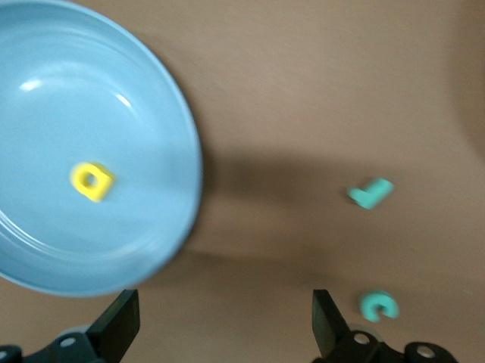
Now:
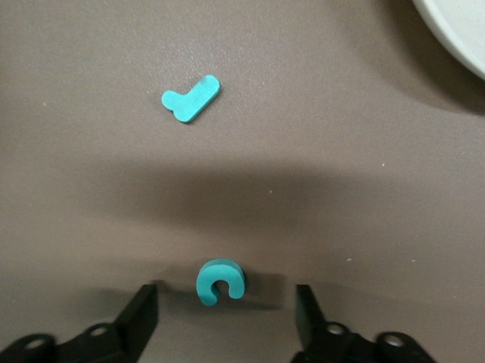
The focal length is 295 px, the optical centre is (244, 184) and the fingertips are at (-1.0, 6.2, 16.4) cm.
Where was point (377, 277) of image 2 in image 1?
out of view
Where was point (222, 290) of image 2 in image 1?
[381, 311]
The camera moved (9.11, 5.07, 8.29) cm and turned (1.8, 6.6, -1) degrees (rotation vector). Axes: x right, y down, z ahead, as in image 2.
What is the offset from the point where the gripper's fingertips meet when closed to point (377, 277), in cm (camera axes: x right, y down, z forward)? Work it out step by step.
In image 1: out of view, so can't triangulate
Depth ≈ 16.0 cm
Right of the camera = (x - centre x) * depth / focal length = (377 - 244) * 16.0 / 295 = 7.2 cm
Down from the camera = (y - centre y) * depth / focal length = (277 - 184) * 16.0 / 295 = 5.0 cm
From the fingertips = (right, down, depth) - fingertips = (7.2, 5.0, 16.0) - (-1.0, 6.2, 16.4) = (8.2, -1.2, -0.4) cm
Would the fingertips close on that exact spot? no
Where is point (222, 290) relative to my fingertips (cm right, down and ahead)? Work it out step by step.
In image 1: (381, 311)
Lens distortion: small
Corrected for the turn = (381, 311) rotated by (-1.8, -6.6, 1) degrees = (341, 318)
Shift in x = 341 - 222 = 119 px
Pixels from centre = 341 - 244 = 97 px
Depth = (focal length * move right - pixels from centre * move ahead) / shift = (295 * 9.11 - 97 * 8.29) / 119 = (2687.45 - 804.13) / 119 = 1883.32 / 119 = 15.8 cm
Right of the camera = (x - centre x) * depth / focal length = (222 - 244) * 15.8 / 295 = -1.2 cm
Down from the camera = (y - centre y) * depth / focal length = (290 - 184) * 15.8 / 295 = 5.7 cm
From the fingertips = (right, down, depth) - fingertips = (-1.2, 5.7, 15.8) - (-1.0, 6.2, 16.4) = (-0.2, -0.5, -0.6) cm
Would the fingertips close on that exact spot? yes
